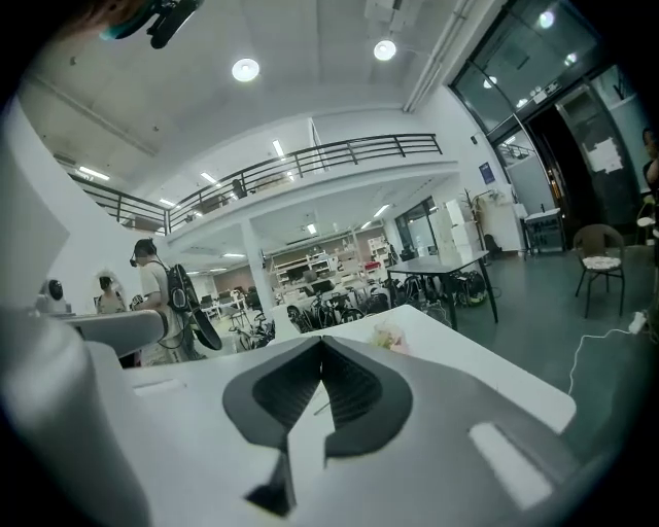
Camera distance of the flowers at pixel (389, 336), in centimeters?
33.2 centimeters.
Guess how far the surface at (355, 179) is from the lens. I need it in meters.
2.956 meters.
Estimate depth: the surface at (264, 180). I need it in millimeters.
3210 millimeters.
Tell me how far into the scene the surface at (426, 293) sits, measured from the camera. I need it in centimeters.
216.6 centimeters.
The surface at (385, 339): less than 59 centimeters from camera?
Yes.
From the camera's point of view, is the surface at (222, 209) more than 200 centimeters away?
Yes.
